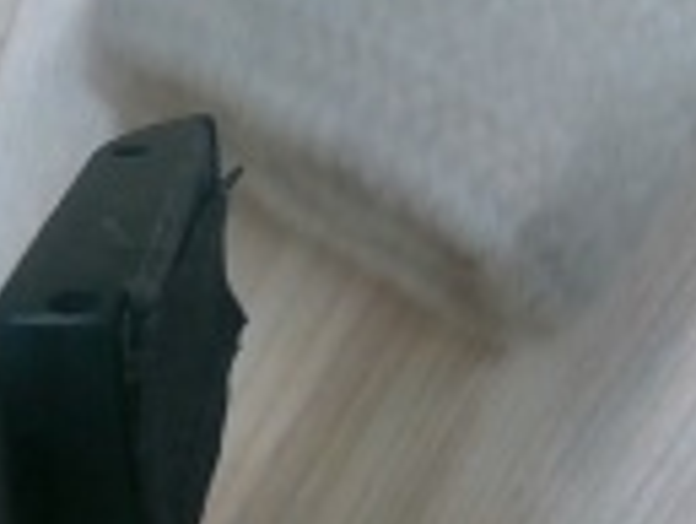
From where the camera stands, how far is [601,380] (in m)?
0.162

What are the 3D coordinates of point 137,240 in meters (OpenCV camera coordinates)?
(-0.016, -0.002, 0.088)

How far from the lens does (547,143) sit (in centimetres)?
14.2

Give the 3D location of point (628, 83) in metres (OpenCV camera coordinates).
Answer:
(0.035, -0.022, 0.145)

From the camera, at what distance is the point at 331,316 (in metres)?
0.164

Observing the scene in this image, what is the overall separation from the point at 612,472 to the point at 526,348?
21 mm

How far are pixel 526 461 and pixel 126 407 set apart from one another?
0.092 meters

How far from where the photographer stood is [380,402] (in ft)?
0.529

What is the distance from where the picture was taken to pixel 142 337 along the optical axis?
0.260 feet

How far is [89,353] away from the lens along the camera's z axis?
7.7cm

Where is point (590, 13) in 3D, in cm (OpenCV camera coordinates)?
(3.0, -3.1, 14.4)

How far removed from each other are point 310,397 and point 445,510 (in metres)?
0.024

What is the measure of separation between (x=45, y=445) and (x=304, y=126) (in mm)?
75

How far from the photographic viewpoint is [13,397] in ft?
0.256

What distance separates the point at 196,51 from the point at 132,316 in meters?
0.082

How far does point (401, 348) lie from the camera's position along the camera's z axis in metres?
0.163

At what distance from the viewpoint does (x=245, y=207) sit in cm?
16.8
